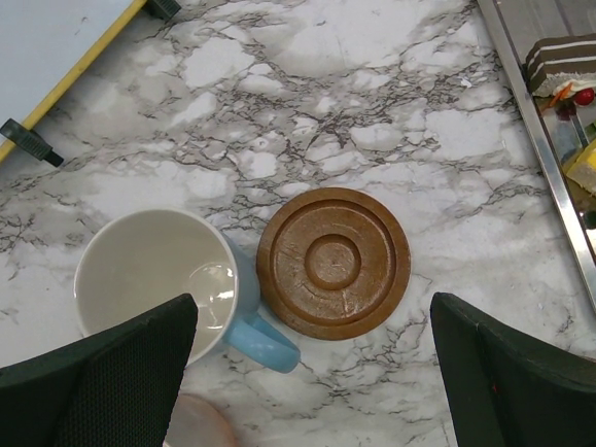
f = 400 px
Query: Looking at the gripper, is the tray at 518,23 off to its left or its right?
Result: Right.
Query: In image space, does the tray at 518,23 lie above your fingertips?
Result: Yes.
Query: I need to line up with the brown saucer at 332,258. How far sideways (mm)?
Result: Right: 8mm.
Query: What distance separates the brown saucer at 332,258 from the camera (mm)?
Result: 292mm.
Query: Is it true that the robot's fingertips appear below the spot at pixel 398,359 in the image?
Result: No.
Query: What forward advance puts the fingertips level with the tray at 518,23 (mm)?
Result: 263mm.
